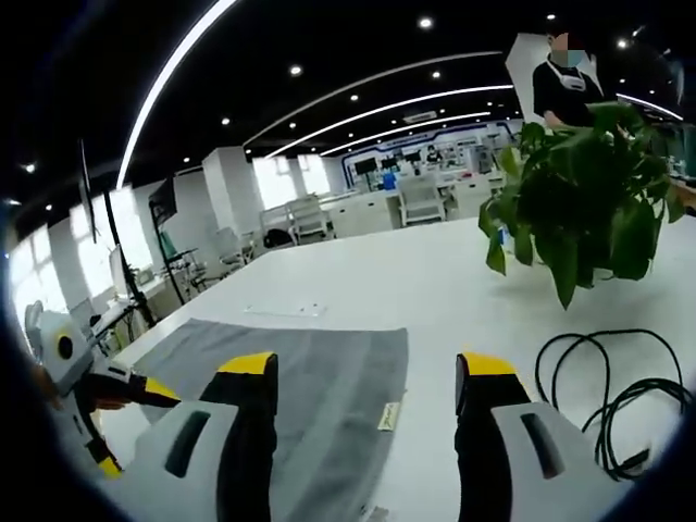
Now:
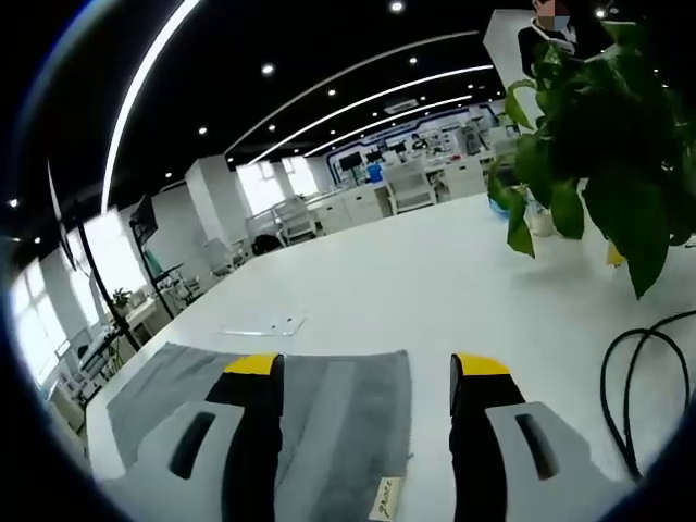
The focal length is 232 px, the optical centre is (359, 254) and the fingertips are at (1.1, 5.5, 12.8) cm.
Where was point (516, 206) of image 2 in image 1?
[495, 236]
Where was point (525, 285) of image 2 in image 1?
[496, 296]
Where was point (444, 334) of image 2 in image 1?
[433, 322]
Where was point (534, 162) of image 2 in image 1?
[509, 210]
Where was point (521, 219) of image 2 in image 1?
[498, 246]
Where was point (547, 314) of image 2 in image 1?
[506, 317]
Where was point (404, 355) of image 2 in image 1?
[404, 332]
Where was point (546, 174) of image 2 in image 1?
[515, 220]
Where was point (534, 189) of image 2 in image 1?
[507, 228]
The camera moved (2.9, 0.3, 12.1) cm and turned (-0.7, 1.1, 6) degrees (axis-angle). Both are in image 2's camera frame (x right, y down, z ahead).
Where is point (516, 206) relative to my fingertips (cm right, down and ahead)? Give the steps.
In image 1: (495, 236)
Lens distortion: too large to triangulate
Depth by eye ≈ 22.8 cm
Right of the camera ≈ 18.9 cm
Down from the camera ≈ -5.8 cm
From the fingertips = (right, down, depth) − fingertips = (18.9, -5.8, 22.8) − (1.1, 5.5, 12.8) = (17.8, -11.3, 10.0) cm
Between the fingers? no
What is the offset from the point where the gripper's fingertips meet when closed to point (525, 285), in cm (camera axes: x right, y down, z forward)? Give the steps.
In image 1: (496, 296)
Lens distortion: too large to triangulate
Depth by eye ≈ 24.4 cm
Right of the camera ≈ 21.8 cm
Down from the camera ≈ 4.1 cm
From the fingertips = (right, down, depth) − fingertips = (21.8, 4.1, 24.4) − (1.1, 5.5, 12.8) = (20.7, -1.4, 11.6) cm
Between the fingers? no
